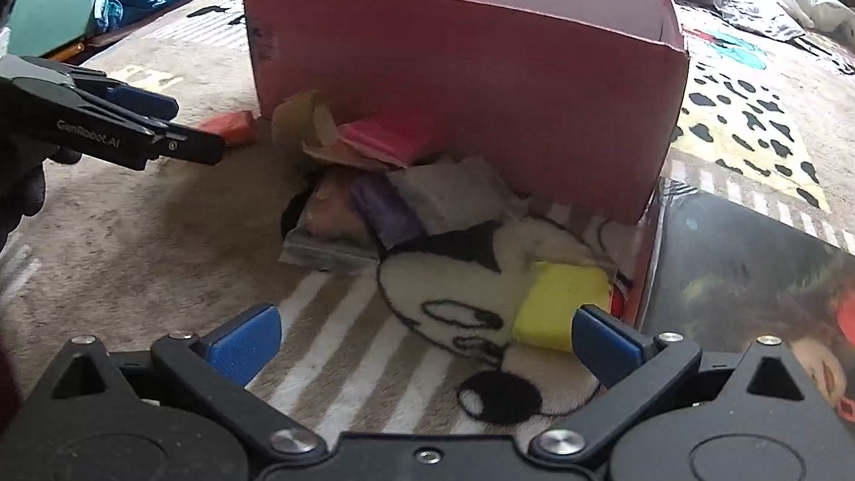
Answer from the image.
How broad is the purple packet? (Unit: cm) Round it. 2cm
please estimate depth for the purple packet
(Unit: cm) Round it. 22cm
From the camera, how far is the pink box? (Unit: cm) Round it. 21cm
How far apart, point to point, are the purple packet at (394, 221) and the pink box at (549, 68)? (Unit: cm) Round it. 11cm
